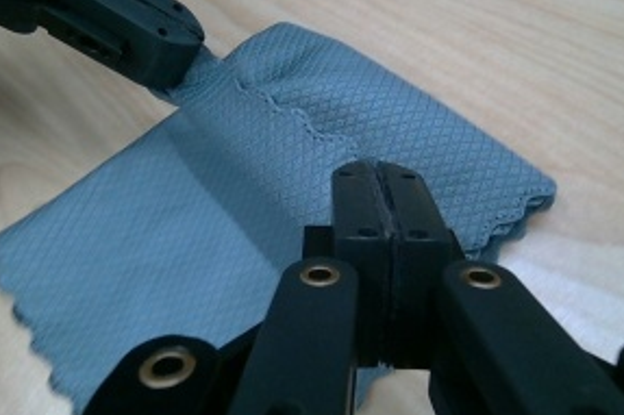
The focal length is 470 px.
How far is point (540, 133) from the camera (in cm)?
15.9
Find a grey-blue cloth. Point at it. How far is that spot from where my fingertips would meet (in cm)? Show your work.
Where the fingertips would meet: pixel (371, 214), depth ≈ 11.2 cm
Grey-blue cloth: pixel (151, 257), depth ≈ 14.8 cm
Ahead = object depth − fingertip depth = 14.8 − 11.2 = 3.6 cm
Right of the fingertips ≈ -6.6 cm
Down from the fingertips ≈ 1.6 cm
Total distance = √(ahead² + right² + down²) = √(3.6² + (-6.6)² + 1.6²) = 7.7 cm
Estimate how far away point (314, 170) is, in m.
0.119
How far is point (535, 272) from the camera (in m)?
0.133
